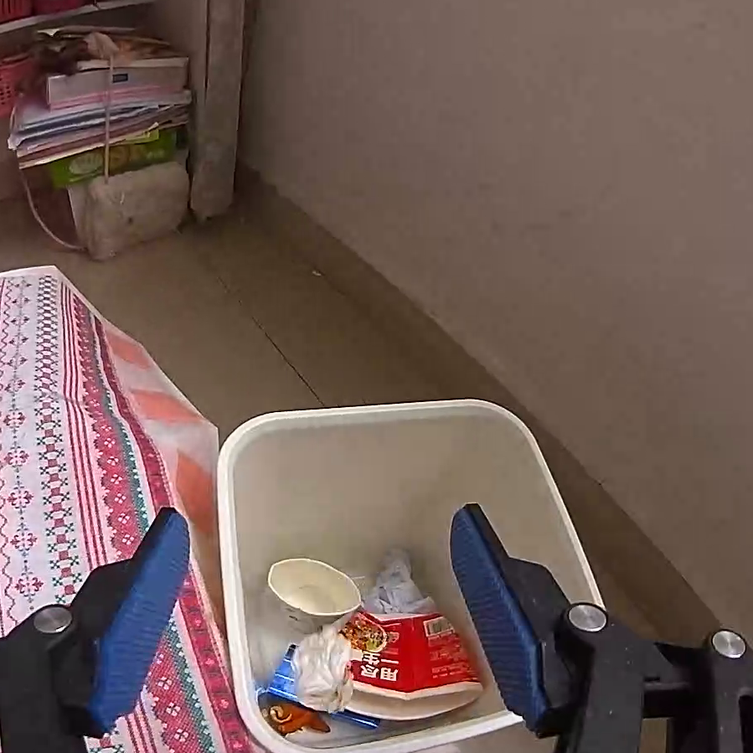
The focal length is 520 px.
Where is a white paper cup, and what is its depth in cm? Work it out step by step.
Pixel: (310, 589)
Edge pixels: (279, 605), (342, 572)
Size in pixels = √((342 − 279)² + (605 − 572)²) = 71 px
Actual size ≈ 6.5 cm
Depth = focal length × actual size ÷ size in pixels = 520 × 6.5 ÷ 71 = 47.6 cm
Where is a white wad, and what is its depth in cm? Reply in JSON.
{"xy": [326, 663], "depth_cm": 39.7}
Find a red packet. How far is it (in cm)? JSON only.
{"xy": [415, 659], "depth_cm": 40.0}
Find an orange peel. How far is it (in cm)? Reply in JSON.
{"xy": [296, 718], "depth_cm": 38.9}
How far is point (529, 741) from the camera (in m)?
0.409
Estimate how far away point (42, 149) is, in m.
0.684
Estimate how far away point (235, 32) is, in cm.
68.7
